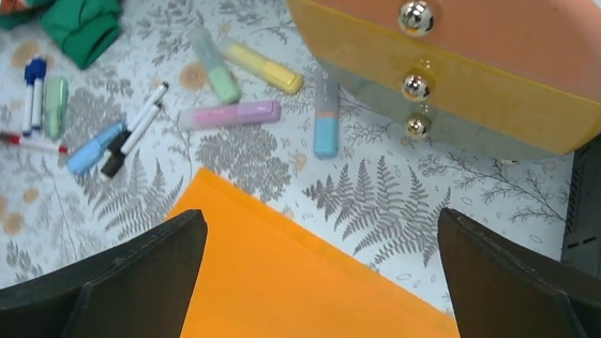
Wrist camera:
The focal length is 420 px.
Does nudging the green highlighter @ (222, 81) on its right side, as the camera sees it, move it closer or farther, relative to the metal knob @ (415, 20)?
Farther

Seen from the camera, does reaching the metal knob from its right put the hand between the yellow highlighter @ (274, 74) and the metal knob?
No

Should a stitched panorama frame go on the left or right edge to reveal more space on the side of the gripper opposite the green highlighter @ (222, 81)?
Right

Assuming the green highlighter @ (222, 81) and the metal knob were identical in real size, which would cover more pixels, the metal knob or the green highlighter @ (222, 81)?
The metal knob

